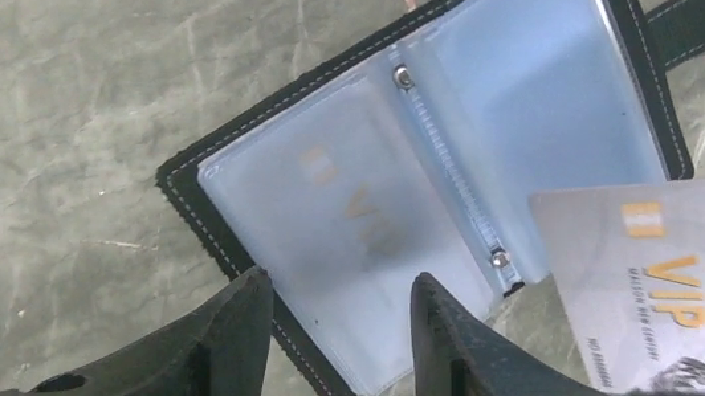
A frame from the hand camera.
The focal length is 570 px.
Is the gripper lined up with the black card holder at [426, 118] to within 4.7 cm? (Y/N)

Y

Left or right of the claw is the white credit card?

right

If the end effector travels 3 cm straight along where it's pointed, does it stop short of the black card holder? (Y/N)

Y

